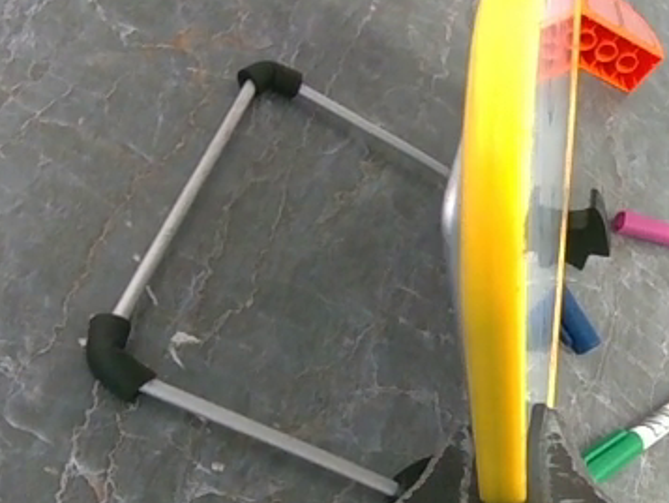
estimated depth of the spot at pixel (90, 498) (metres) ... 0.22
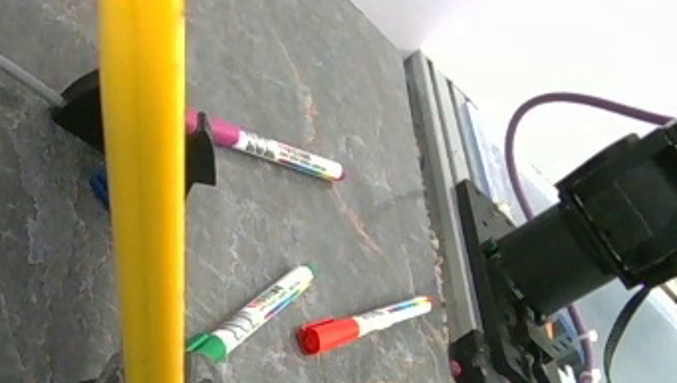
estimated depth of the spot at pixel (398, 8) (metres) ... 0.84
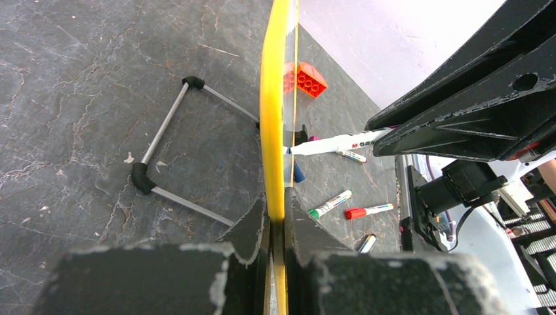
estimated depth of the spot at pixel (15, 201) (metres) ... 0.16
